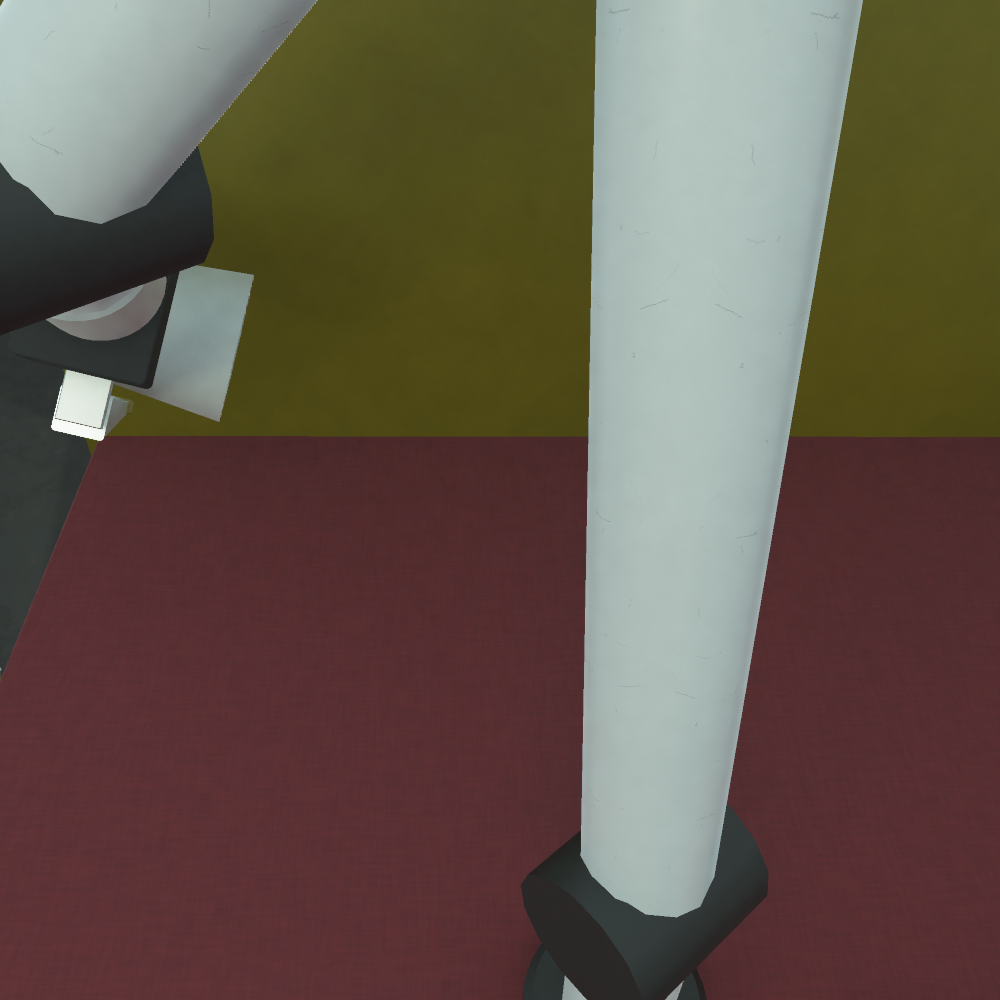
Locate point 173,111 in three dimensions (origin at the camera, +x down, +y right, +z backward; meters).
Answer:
(-0.082, -0.069, -0.214)

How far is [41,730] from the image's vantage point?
0.579 metres

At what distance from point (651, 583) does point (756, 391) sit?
0.191ft

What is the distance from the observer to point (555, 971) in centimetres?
45.3

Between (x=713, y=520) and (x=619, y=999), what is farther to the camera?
(x=619, y=999)

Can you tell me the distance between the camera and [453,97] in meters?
0.603

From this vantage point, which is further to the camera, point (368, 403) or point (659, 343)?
point (368, 403)

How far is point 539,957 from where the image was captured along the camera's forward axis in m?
0.458

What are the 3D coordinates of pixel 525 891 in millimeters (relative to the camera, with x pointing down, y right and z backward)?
(145, 9, -376)

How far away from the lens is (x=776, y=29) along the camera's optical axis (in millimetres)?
168

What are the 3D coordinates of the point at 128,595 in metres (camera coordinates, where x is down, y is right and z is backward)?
(0.061, -0.239, -0.654)

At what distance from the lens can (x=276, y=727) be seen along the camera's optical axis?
0.584 meters

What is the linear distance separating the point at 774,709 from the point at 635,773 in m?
0.331

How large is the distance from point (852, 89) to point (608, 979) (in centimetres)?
51.3

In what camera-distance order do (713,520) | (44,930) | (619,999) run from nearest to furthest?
(713,520), (619,999), (44,930)

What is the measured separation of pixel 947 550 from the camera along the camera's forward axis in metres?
0.703

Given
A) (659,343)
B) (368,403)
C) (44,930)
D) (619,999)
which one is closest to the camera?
(659,343)

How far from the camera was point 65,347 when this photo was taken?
0.394 metres

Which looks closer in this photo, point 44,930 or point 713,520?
point 713,520

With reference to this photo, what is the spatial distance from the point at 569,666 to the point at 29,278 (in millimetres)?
441

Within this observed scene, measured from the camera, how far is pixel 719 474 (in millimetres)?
226

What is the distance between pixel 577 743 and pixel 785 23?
0.468m

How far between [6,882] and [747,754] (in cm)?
39.8
